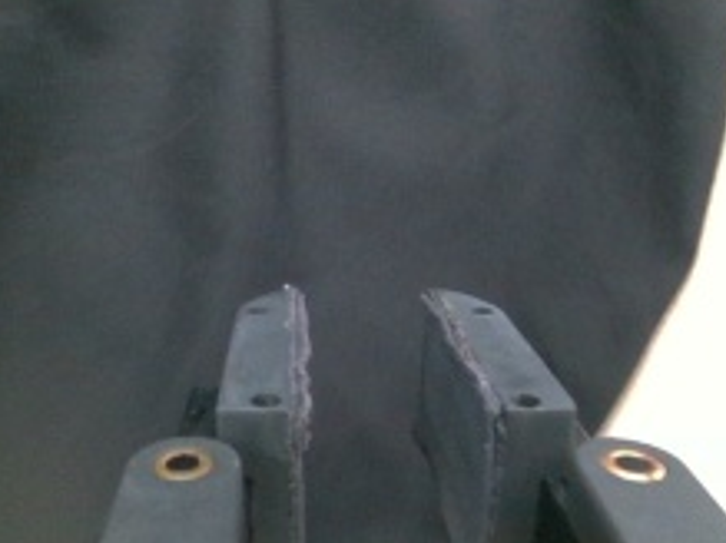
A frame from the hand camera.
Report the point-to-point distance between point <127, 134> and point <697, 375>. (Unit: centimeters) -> 14.1 cm
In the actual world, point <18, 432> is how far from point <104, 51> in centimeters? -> 9.7 cm
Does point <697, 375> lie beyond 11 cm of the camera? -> yep
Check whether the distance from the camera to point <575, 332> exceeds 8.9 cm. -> yep
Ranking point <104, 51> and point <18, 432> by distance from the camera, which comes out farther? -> point <104, 51>
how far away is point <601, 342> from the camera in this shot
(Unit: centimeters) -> 16.8 cm
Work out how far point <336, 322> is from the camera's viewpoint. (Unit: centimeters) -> 16.7 cm
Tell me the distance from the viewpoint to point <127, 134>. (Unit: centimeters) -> 17.4 cm
